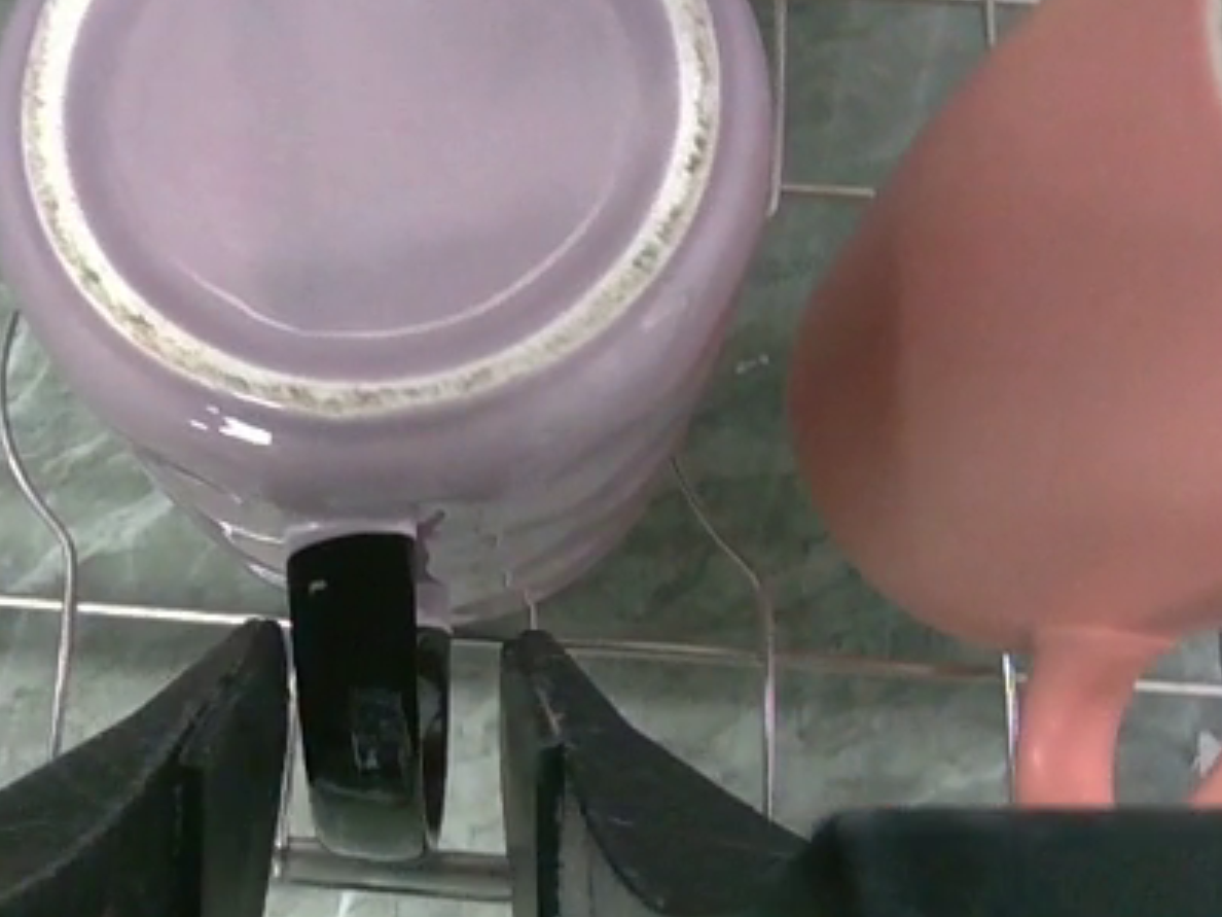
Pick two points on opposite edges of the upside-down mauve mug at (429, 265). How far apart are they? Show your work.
Real size ≈ 7.4 cm
Endpoints: (126, 440), (763, 74)
Size in pixels = sqrt((763 - 126)^2 + (440 - 74)^2) = 735 px
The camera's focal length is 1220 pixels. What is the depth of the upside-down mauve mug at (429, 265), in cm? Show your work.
Distance = focal length * real size / size in pixels = 1220 * 7.4 / 735 = 12.3 cm
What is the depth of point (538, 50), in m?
0.12
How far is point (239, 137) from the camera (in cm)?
12.3
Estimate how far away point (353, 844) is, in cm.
15.8
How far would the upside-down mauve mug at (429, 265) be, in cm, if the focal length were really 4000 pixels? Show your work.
Distance = focal length * real size / size in pixels = 4000 * 7.4 / 735 = 40.3 cm
